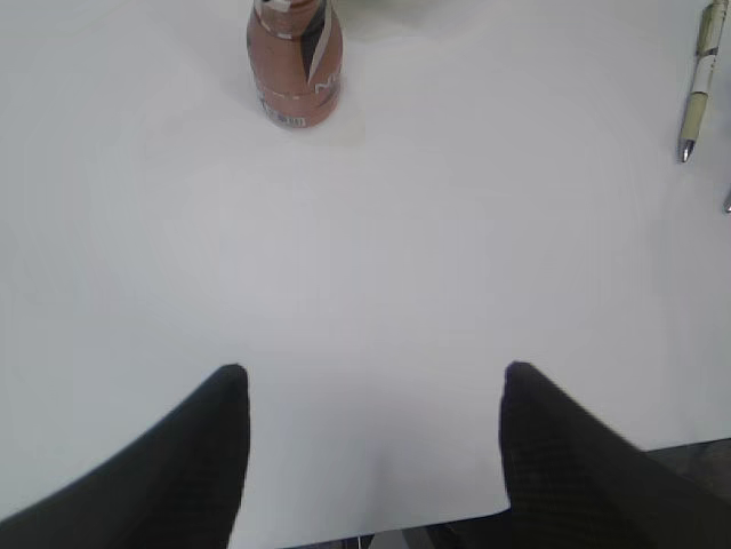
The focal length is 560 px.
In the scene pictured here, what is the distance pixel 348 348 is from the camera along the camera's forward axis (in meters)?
0.373

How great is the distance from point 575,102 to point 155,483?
418 millimetres

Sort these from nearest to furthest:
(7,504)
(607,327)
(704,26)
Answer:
1. (7,504)
2. (607,327)
3. (704,26)

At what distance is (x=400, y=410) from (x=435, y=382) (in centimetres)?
3.0

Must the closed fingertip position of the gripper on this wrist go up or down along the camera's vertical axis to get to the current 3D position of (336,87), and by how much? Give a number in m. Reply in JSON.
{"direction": "up", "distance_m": 0.142}

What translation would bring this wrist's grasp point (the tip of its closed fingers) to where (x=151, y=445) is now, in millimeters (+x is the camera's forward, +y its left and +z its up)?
(-35, 35, 3)

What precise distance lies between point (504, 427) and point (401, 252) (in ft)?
0.901

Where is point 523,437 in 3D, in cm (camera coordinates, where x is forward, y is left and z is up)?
(10.4, -2.9, -3.3)

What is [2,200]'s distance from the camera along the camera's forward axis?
373 millimetres

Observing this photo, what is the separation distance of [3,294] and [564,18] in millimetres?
440

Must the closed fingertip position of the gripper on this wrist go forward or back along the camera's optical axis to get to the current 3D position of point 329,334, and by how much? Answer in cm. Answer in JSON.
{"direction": "forward", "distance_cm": 25.3}

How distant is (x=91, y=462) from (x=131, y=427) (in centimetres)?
3.0

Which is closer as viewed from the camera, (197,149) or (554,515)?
(554,515)

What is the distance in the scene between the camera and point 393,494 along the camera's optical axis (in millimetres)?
360

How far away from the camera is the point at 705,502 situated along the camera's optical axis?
0.230ft

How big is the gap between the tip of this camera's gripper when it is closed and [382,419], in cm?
25.8

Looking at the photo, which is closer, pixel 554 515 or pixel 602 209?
pixel 554 515

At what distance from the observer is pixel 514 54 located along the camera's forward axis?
1.393ft

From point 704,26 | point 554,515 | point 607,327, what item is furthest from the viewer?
point 704,26

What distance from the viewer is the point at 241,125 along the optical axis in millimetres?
396

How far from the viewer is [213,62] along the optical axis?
1.320 feet

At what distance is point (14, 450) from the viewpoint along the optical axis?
1.130 ft

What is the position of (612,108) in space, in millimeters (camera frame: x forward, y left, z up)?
(424, -185, 111)

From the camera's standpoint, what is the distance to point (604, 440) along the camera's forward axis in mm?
86

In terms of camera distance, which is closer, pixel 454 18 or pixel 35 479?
pixel 35 479

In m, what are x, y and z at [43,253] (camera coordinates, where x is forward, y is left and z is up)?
(0.369, 0.209, 0.002)

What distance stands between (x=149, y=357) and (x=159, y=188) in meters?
0.113
